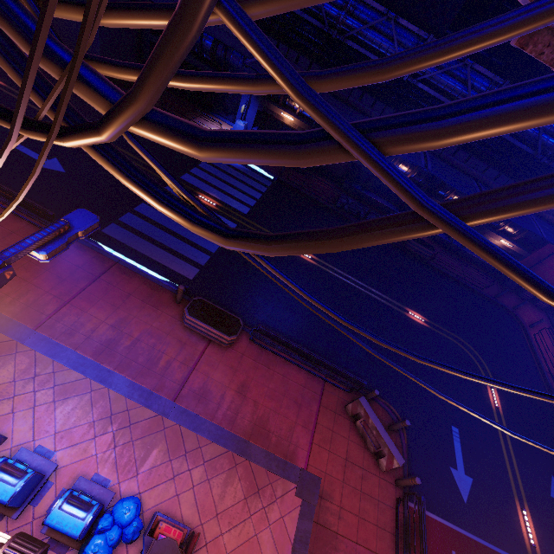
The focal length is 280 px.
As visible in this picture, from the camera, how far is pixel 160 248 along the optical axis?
13000mm

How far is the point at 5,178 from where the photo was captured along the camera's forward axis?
12.2 m

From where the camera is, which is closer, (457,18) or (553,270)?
(553,270)

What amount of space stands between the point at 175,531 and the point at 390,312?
553 inches

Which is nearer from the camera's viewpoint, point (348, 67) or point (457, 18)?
point (348, 67)

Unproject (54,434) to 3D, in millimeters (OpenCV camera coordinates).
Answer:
(-6059, 4311, 7559)

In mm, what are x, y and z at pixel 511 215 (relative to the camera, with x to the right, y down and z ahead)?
(1376, -359, 1628)

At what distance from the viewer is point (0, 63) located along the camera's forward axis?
203cm

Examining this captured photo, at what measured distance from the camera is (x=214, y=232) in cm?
244

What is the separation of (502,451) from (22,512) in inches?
717

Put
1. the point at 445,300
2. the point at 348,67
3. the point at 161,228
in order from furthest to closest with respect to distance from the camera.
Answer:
the point at 445,300
the point at 161,228
the point at 348,67

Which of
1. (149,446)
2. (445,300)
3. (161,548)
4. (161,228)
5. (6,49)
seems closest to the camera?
(6,49)

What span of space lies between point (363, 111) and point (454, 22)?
2046cm

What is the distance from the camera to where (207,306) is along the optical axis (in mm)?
10961

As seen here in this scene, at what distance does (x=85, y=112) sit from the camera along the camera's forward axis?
17.3 m

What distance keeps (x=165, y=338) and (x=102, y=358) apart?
204 cm

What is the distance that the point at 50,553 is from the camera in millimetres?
6312

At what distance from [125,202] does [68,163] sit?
363 centimetres

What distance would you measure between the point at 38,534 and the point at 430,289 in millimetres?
21684

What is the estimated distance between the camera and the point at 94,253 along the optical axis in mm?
11375

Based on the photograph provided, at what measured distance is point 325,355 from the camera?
12.8 meters

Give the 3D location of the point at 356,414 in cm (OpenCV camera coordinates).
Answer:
(314, 544, 1099)

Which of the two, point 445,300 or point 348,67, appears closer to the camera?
point 348,67
